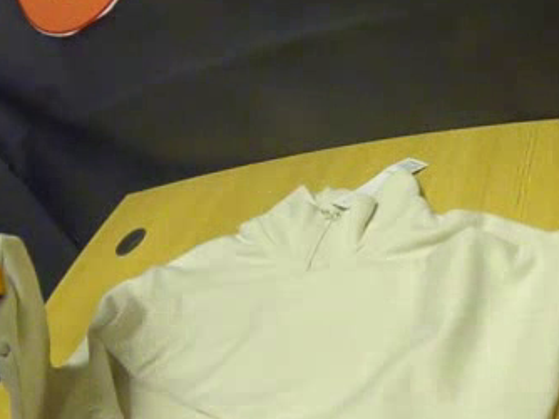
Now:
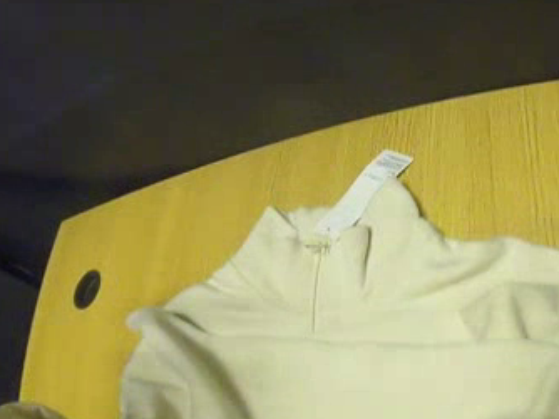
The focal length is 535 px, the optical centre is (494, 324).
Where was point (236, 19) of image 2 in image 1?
[314, 29]
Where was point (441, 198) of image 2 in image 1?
[442, 194]
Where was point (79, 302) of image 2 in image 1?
[120, 250]
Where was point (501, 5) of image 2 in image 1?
[516, 42]
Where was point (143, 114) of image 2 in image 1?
[223, 101]
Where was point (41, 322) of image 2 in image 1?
[81, 263]
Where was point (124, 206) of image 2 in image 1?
[184, 187]
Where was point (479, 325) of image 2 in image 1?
[440, 274]
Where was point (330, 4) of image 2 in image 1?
[386, 27]
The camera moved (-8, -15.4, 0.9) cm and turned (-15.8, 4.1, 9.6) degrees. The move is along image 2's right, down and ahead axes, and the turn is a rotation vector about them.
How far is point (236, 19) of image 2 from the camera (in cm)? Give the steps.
Same point in image 1: (314, 29)
Lens distortion: too large to triangulate
Depth ≈ 34.6 cm
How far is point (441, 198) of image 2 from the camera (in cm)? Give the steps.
Same point in image 1: (442, 194)
Lens distortion: too large to triangulate
Depth ≈ 46.5 cm
